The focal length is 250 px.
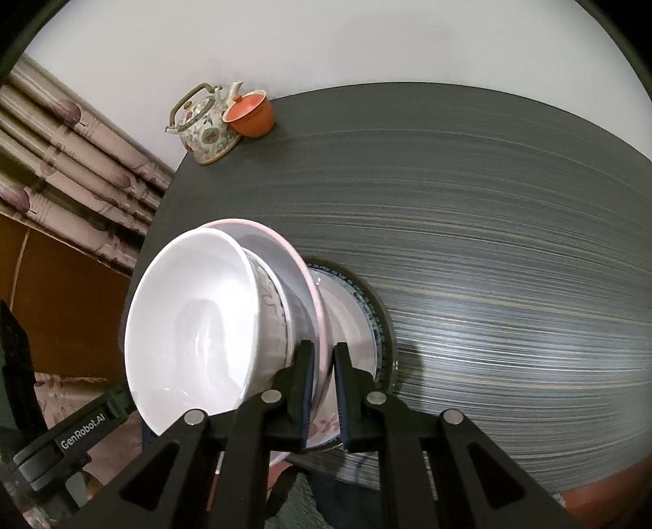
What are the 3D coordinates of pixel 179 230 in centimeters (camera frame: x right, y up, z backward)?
(-26.6, 9.0, -40.3)

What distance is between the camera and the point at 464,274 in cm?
23.2

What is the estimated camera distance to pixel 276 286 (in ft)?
0.361

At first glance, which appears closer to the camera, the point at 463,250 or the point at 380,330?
the point at 380,330

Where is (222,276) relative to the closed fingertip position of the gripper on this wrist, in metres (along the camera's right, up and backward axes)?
(-0.060, 0.038, -0.010)

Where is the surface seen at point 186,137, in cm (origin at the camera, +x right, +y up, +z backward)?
(-25.9, 27.0, -36.8)

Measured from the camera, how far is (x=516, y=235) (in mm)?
220

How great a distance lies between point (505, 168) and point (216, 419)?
378 millimetres

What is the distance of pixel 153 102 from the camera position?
43.1cm

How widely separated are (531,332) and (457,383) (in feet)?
0.314

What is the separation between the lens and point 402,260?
0.258 meters

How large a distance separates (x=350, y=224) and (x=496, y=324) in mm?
198

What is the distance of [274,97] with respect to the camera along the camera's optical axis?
0.436 meters

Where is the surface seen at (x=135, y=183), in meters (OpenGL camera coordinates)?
(-0.669, 0.342, -0.658)

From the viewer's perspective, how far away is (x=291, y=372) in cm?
9.4

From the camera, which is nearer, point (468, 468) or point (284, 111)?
point (468, 468)

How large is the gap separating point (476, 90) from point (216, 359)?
53.7 cm

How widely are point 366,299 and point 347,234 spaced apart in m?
0.107

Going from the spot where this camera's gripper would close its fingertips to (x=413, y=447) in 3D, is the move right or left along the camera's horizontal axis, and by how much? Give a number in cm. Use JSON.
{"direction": "right", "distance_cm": 2.3}

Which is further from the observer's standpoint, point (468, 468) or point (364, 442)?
point (364, 442)

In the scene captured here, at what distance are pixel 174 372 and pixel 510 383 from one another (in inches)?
11.22

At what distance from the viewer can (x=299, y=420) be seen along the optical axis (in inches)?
2.76

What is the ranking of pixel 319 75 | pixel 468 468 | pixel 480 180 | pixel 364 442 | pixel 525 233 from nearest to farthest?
1. pixel 468 468
2. pixel 364 442
3. pixel 525 233
4. pixel 480 180
5. pixel 319 75

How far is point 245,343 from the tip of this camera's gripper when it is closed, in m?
0.047

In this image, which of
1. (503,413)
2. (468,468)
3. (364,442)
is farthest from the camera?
(503,413)

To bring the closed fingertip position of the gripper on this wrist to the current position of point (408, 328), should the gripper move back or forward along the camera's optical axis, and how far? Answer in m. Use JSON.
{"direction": "forward", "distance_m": 0.102}

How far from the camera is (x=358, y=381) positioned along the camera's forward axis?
0.089 meters
